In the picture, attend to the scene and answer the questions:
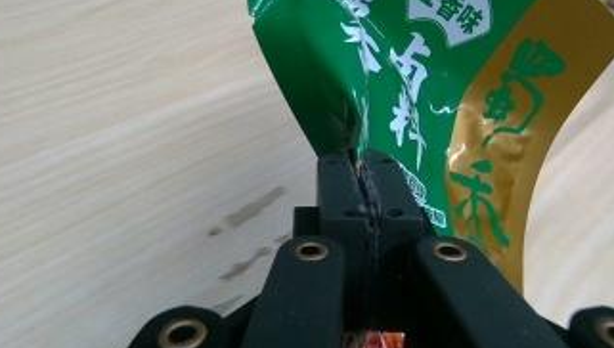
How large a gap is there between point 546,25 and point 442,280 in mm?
111

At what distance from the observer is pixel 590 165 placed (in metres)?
0.30

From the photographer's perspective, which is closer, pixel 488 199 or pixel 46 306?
pixel 488 199

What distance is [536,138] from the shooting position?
0.15 m

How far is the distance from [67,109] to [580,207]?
0.33m

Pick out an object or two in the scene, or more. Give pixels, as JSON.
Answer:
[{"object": "green snack bag", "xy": [446, 73]}]

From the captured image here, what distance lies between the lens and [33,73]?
257 mm

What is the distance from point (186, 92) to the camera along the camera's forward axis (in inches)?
10.66

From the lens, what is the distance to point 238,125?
0.26m

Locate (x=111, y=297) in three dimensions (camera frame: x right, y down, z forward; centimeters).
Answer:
(-8.7, 5.5, 18.9)

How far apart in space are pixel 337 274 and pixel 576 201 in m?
0.28

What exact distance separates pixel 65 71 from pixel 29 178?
82 mm

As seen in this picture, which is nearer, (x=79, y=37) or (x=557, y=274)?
(x=557, y=274)

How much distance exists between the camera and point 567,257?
251mm

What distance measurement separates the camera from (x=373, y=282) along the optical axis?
0.08 m

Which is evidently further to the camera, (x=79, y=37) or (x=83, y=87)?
(x=79, y=37)

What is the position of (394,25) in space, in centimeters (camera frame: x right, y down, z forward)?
(3.1, -5.2, 14.2)

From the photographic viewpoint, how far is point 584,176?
296 millimetres
